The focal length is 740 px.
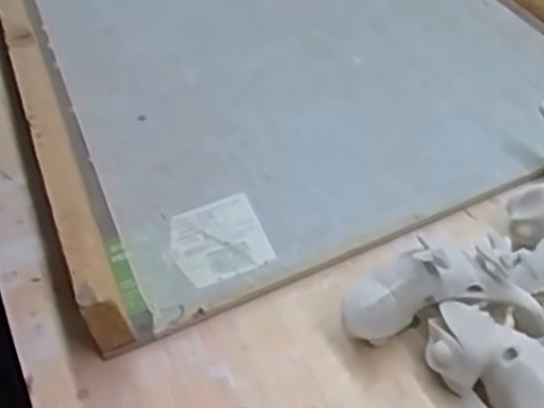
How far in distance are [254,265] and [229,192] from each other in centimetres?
6.9

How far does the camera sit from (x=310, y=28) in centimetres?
60.2

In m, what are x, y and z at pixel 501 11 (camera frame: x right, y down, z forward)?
(0.188, -0.157, 0.585)

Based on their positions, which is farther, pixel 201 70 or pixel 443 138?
pixel 201 70

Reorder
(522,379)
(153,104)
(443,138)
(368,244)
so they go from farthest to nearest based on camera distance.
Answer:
1. (153,104)
2. (443,138)
3. (368,244)
4. (522,379)

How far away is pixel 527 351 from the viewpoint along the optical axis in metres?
0.341

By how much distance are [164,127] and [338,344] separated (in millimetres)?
223

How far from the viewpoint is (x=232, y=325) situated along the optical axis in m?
0.418

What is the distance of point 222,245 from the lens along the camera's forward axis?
454 mm

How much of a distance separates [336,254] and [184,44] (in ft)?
0.833

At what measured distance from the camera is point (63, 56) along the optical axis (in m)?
0.623

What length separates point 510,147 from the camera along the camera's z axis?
0.470m

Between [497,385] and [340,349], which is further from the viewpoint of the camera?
[340,349]

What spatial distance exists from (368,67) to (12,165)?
270mm

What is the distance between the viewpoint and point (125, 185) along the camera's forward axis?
50.8 centimetres

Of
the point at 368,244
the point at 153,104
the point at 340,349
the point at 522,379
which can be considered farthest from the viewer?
the point at 153,104

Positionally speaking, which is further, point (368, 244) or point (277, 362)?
point (368, 244)

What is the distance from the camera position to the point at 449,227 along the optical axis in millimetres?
442

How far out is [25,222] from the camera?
0.502m

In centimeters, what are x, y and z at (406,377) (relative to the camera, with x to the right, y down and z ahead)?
(6.9, 8.8, 38.0)

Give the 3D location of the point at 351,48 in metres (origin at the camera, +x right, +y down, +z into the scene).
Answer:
(0.064, -0.123, 0.576)

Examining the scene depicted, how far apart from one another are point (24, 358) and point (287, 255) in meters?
0.155

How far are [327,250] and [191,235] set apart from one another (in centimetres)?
8.6
